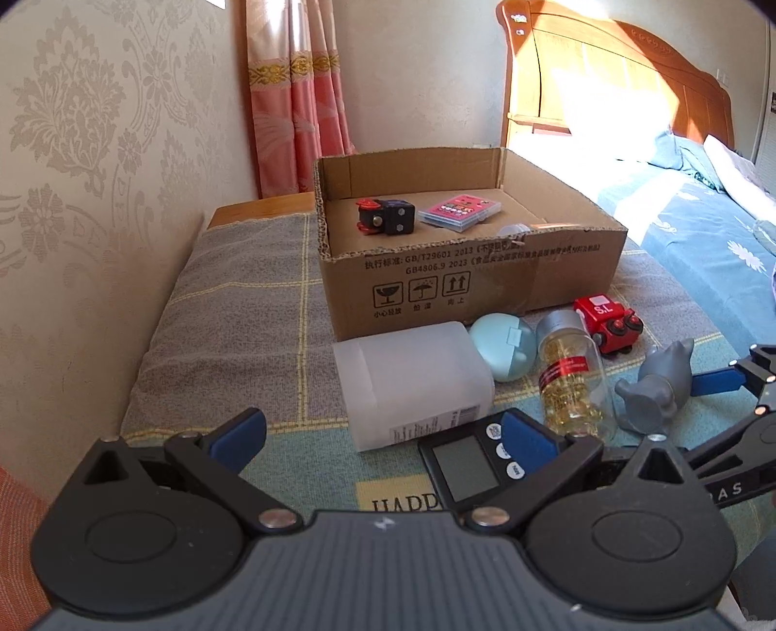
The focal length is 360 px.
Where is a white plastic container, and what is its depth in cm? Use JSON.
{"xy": [412, 383], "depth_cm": 19.0}
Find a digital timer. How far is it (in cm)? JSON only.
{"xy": [468, 466], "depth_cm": 18.7}
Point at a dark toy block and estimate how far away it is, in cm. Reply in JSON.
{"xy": [385, 217], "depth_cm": 33.1}
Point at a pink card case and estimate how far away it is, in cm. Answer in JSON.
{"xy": [460, 213], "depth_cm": 36.1}
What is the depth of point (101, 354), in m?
0.21
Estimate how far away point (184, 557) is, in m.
0.04
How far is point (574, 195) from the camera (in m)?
0.31
